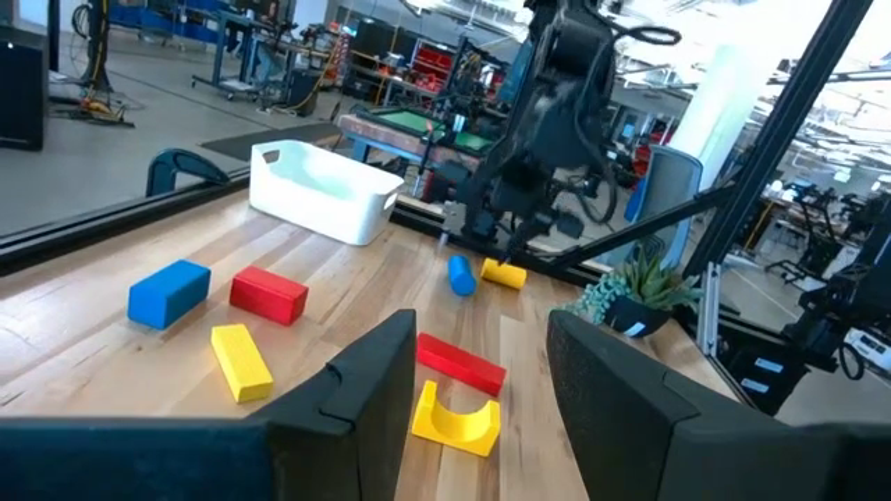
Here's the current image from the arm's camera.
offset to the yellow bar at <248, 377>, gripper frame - left 15 centimetres, down 13 centimetres, forward 17 centimetres
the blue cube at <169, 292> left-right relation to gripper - left
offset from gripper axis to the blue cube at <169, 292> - left 23 centimetres, down 9 centimetres
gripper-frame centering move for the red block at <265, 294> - left 17 centimetres, down 11 centimetres
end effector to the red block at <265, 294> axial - 27 centimetres
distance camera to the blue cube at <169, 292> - 35 centimetres
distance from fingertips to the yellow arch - 26 centimetres
